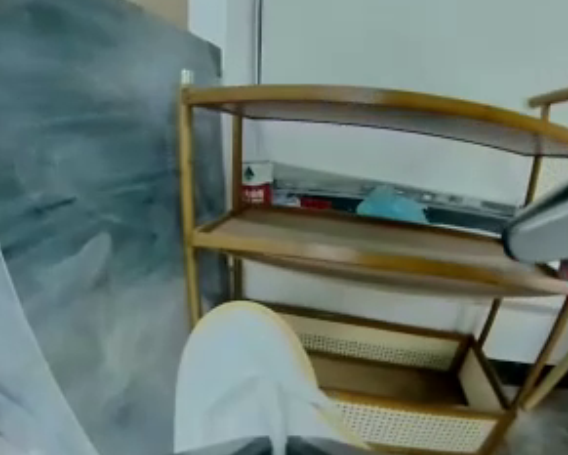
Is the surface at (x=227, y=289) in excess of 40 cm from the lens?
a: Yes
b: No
a: Yes
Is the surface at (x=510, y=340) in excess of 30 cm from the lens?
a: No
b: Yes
b: Yes
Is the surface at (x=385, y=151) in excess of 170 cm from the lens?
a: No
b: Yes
a: No
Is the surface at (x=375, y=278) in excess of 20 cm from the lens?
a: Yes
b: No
a: Yes
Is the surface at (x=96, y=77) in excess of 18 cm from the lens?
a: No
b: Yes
b: Yes
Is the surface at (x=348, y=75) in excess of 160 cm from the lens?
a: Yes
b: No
b: No
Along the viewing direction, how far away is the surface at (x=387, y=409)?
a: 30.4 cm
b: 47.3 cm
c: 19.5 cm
b: 47.3 cm
